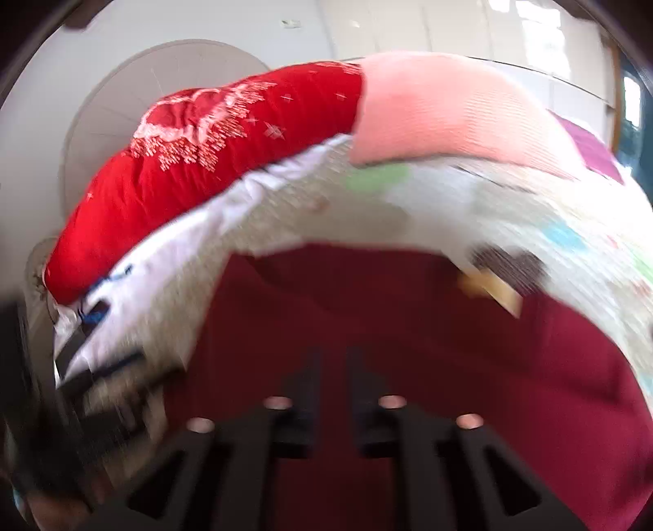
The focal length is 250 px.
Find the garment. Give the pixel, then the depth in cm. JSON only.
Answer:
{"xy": [367, 311], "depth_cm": 17.3}

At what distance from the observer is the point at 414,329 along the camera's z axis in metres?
0.16

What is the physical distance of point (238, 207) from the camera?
352 mm

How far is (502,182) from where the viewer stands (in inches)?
9.85

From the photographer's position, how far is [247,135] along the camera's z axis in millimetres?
361

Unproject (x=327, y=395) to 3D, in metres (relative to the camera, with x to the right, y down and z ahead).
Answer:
(0.000, 0.063, 0.141)

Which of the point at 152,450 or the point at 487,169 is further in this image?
the point at 487,169

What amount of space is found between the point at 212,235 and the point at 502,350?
0.35 m

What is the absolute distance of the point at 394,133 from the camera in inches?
11.58

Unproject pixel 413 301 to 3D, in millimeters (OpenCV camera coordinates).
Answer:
(60, 8, 171)

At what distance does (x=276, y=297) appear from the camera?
7.61 inches

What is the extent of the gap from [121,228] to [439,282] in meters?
0.46

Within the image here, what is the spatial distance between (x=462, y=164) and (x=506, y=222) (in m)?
0.13

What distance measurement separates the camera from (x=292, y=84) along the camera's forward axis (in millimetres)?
378

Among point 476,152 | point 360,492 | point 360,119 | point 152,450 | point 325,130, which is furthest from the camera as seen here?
point 325,130

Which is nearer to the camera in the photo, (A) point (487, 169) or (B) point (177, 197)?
(A) point (487, 169)

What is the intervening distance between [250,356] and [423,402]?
0.12 meters

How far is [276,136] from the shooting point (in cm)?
38.9
